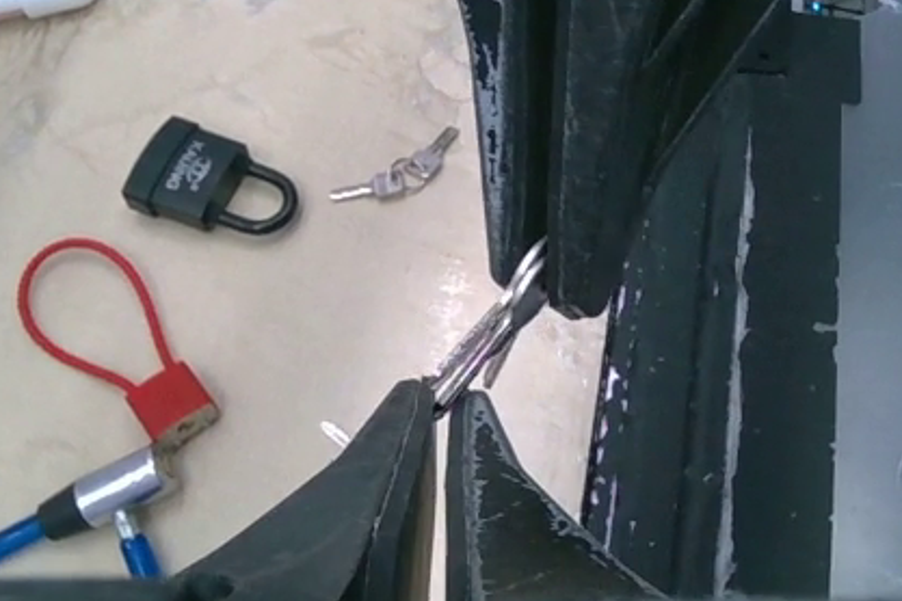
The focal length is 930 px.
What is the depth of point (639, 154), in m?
0.14
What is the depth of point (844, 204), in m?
0.50
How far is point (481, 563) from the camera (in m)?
0.08
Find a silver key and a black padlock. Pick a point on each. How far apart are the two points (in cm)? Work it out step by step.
Silver key: at (386, 184), depth ≈ 52.1 cm
Black padlock: at (193, 163), depth ≈ 50.2 cm
Difference in the image plane ≈ 10.3 cm
Depth difference = 52.1 − 50.2 = 1.9 cm
Distance = √(difference in the image plane² + depth difference²) = √(10.3² + 1.9²) = 10.5 cm
